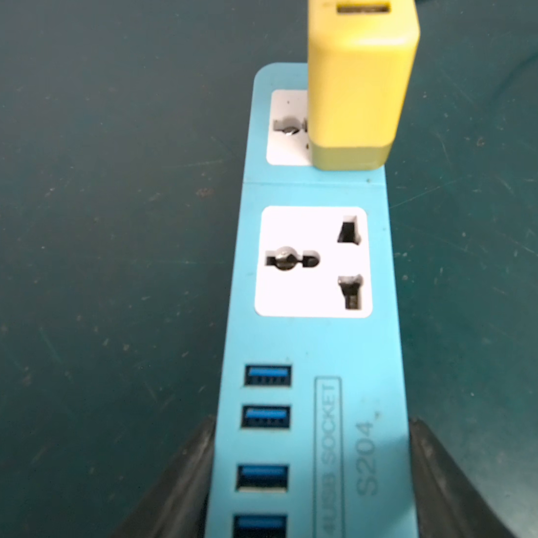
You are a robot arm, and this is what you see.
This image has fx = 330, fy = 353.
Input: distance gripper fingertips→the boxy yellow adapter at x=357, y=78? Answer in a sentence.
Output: The boxy yellow adapter at x=357, y=78 lies roughly 3.7 inches from the fingertips.
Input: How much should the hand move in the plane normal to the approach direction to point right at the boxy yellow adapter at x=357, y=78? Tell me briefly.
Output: Shift 0.4 inches to the right and 3.5 inches up.
